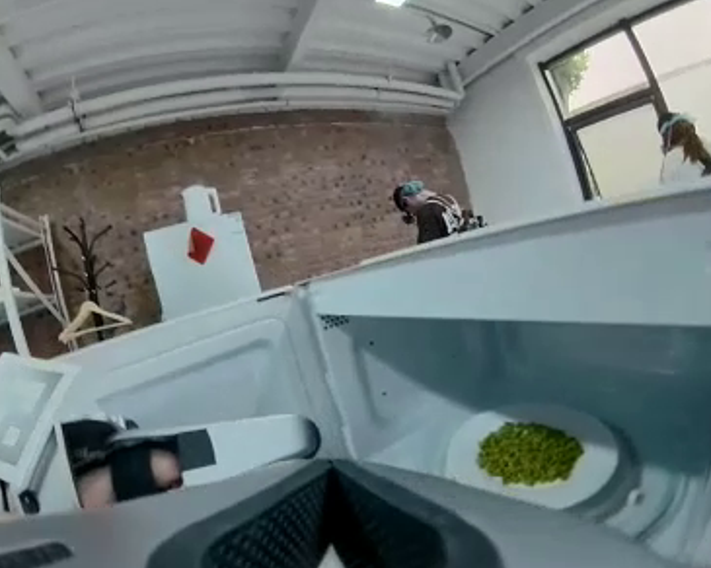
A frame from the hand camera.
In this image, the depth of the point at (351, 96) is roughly 2.11 m.
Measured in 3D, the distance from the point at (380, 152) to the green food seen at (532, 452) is 2.63 m.
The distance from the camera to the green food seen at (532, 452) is 0.21 m.
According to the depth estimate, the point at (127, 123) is 1.49 m from the camera.
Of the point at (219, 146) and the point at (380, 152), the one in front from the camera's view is the point at (219, 146).
